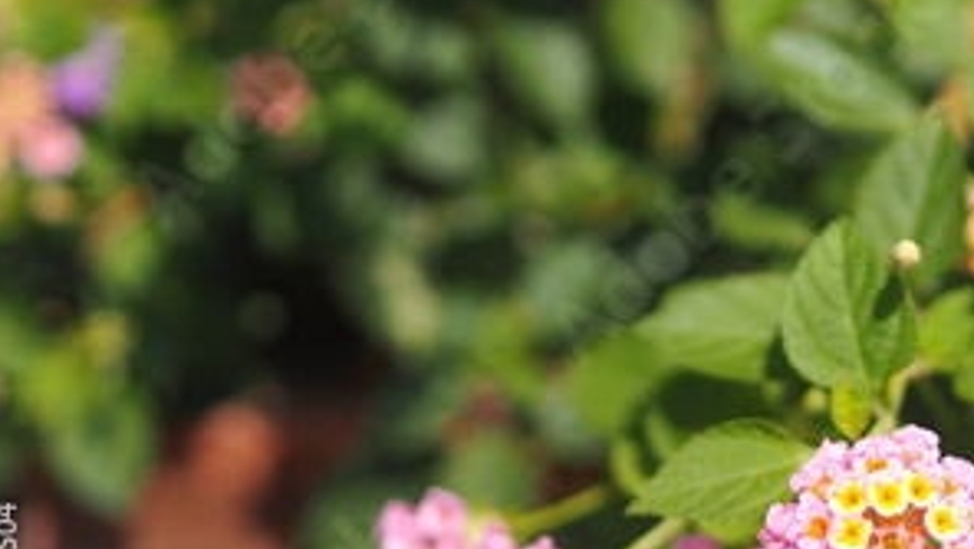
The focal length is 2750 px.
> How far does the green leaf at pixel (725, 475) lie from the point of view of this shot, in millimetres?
336
